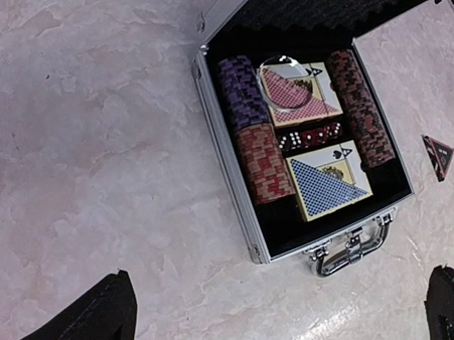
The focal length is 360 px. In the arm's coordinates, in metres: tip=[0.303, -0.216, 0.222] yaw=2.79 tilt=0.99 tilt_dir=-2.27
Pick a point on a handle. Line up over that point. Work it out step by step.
Handle: at (357, 248)
Spot straight below the gripper: (162, 281)
Gap right in the picture ≈ 0.194 m
Gap up in the picture ≈ 0.032 m
Picture right, in the arm's axes = (cos(yaw), sin(yaw)) = (cos(2.79), sin(2.79)) = (-0.939, 0.344)
Picture up, in the arm's axes = (-sin(yaw), cos(yaw)) = (-0.344, -0.939)
Move = gap right × picture right + gap up × picture up = 0.194 × (-0.939, 0.344) + 0.032 × (-0.344, -0.939) = (-0.193, 0.037) m
New position = tip + move = (0.303, -0.216) + (-0.193, 0.037) = (0.110, -0.179) m
Length of the move = √((-0.193)² + 0.037²) = 0.197 m
Already lined up (within 0.02 m)? 0.197 ≥ 0.02, so no
